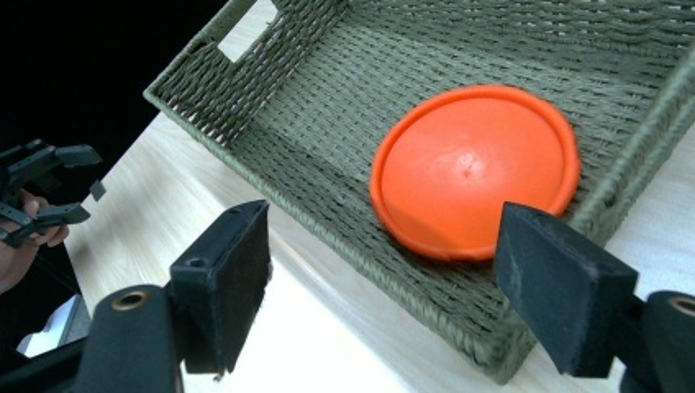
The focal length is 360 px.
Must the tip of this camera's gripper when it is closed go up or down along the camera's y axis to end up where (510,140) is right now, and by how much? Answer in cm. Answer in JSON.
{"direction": "up", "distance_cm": 4.8}

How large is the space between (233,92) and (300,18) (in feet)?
0.393

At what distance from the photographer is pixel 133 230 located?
47.4 cm

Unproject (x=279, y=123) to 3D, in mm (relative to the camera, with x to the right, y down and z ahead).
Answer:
(-79, -86, 420)

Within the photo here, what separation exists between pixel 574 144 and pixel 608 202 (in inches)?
4.72

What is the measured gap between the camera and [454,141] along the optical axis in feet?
0.929

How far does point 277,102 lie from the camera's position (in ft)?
1.444

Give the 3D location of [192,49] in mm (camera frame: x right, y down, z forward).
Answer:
(-157, -149, 361)

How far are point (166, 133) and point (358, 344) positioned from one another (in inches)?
17.91

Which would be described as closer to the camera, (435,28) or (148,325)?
(148,325)

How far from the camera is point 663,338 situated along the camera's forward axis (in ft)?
0.183

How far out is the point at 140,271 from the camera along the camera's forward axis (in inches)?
16.82

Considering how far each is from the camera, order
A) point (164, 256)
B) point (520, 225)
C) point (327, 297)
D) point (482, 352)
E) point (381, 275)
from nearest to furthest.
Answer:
point (520, 225), point (482, 352), point (381, 275), point (327, 297), point (164, 256)

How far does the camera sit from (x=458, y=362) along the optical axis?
0.230m

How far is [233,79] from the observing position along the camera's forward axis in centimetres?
40.2

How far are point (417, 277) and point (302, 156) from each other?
183 millimetres

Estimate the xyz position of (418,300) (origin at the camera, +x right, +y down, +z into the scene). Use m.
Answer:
(0.029, 0.042, 0.142)

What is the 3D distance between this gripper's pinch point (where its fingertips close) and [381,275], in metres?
0.050

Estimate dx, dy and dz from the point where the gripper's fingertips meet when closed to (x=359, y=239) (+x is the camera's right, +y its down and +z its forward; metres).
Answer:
(0.002, 0.030, 0.188)

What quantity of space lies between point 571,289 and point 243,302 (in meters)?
0.068

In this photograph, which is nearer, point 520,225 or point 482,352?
point 520,225

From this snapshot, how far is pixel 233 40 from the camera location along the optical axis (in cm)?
58.4

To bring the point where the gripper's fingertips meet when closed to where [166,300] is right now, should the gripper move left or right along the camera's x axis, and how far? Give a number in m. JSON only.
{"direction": "left", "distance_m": 0.042}

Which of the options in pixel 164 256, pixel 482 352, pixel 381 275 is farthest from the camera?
pixel 164 256

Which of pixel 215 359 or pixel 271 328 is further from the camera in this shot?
pixel 271 328

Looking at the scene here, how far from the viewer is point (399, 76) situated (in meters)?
0.368

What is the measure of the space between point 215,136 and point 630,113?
39.3 cm
